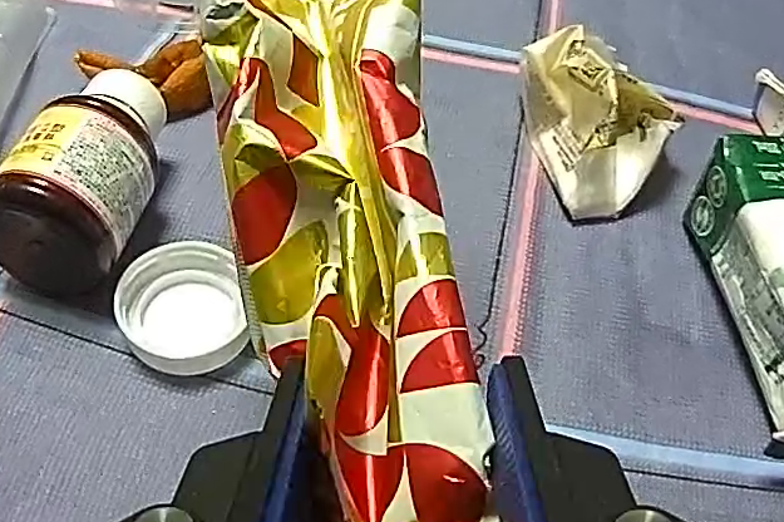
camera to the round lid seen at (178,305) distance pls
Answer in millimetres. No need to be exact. Around 214mm.
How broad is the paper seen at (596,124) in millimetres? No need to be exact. Around 45mm.
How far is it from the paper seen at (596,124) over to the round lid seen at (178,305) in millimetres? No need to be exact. Around 147mm.
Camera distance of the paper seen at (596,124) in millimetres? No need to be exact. Around 256mm.
